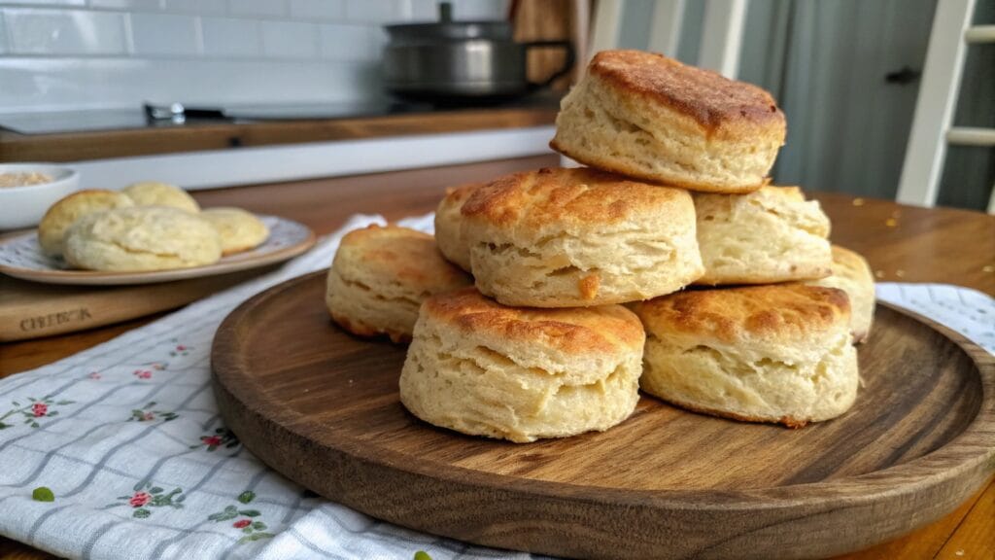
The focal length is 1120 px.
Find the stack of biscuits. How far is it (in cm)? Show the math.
Location: (621, 274)
Edge pixels: (334, 314), (856, 254)
Span in pixels = sqrt((856 - 334)^2 + (314 - 254)^2) = 525 px
Physical span: about 16.0 cm
Depth = focal length * physical span / span in pixels = 1120 * 16.0 / 525 = 34.1 cm
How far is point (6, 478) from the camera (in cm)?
31.4
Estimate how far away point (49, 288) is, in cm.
45.1
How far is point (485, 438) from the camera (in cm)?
31.9
